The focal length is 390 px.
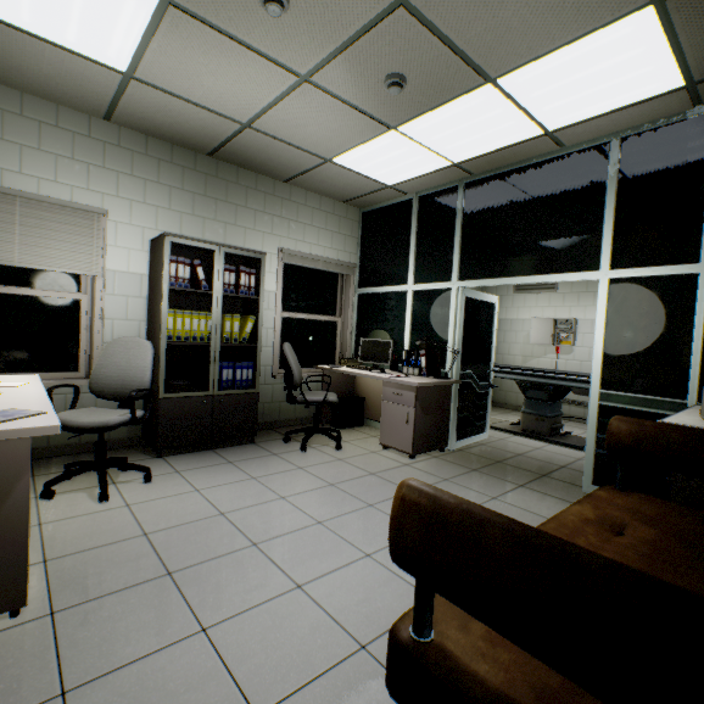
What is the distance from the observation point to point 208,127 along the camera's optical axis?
3826mm

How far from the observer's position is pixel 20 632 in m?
1.67

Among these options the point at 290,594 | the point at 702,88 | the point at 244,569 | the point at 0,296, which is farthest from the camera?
the point at 0,296

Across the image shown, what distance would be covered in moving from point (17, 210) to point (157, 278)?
47.9 inches

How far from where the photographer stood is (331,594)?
2015 mm

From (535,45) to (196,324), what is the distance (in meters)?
3.73

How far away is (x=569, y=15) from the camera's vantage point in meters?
2.27

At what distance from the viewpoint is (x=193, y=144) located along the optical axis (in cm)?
421

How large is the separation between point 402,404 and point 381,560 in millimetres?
2189

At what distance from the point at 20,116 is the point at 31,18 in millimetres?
1202

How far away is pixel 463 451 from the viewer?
4749mm

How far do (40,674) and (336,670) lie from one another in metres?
1.12

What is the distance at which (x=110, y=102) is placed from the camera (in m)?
3.50

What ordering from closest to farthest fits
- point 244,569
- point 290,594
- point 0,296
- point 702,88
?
point 290,594 → point 244,569 → point 702,88 → point 0,296

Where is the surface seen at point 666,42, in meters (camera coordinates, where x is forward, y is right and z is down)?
(2.44, 1.99, -1.96)

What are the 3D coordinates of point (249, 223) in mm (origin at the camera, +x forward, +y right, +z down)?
(4897, -1291, -1615)

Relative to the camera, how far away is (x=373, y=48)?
263 cm

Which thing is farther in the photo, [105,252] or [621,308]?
[105,252]

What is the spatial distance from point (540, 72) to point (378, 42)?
3.90ft

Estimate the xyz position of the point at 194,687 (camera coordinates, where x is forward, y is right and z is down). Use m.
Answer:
(1.46, -0.59, 1.25)

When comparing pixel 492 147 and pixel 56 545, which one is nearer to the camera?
pixel 56 545

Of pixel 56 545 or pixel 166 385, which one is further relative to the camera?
pixel 166 385

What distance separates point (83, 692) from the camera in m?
1.42
